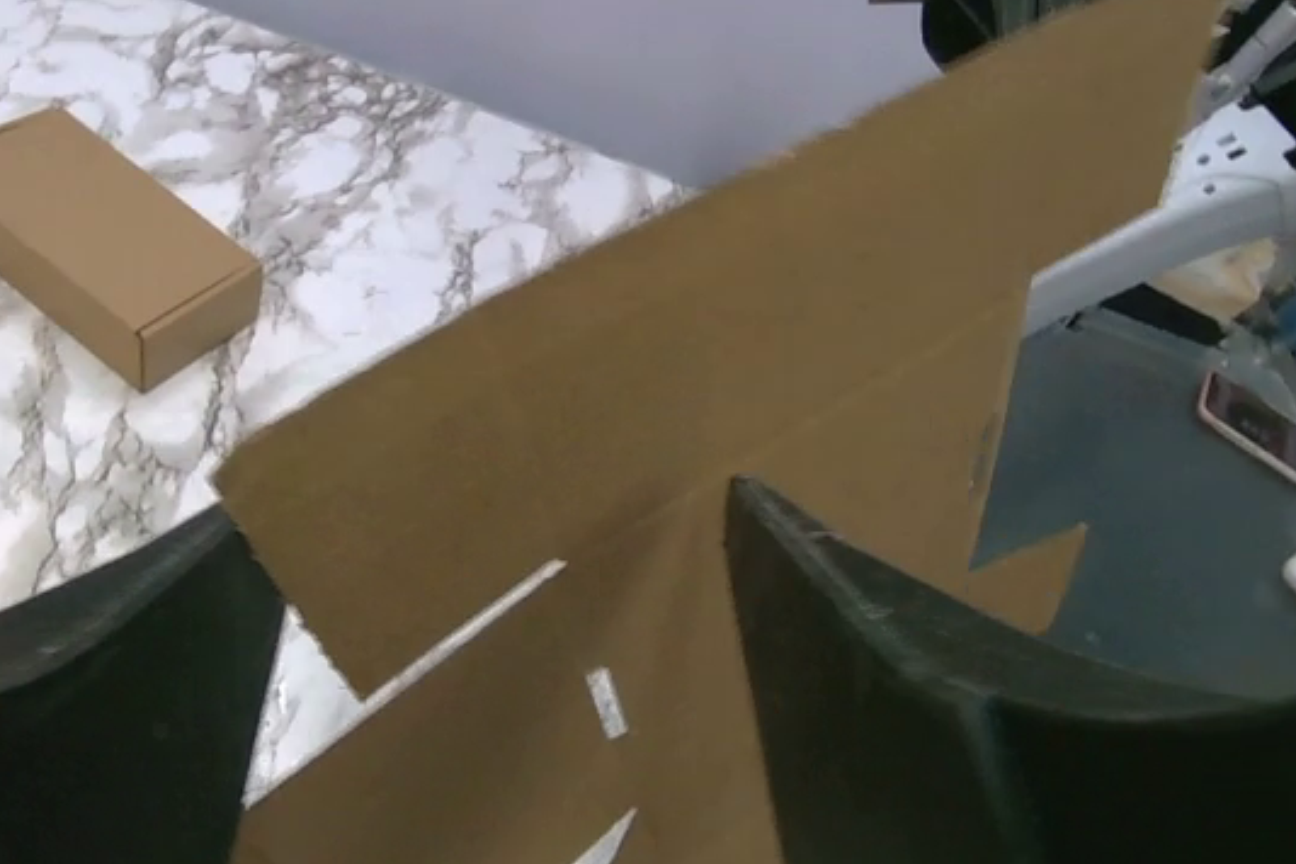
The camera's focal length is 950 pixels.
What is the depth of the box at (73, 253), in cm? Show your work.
Actual size ≈ 10.2 cm
Edge pixels: (33, 302), (141, 170)
Apparent size = √((141 - 33)² + (302 - 170)²) = 171 px
Depth = focal length × actual size / apparent size = 950 × 10.2 / 171 = 56.7 cm
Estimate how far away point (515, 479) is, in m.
0.135
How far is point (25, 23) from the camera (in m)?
0.720
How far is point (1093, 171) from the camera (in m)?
0.174
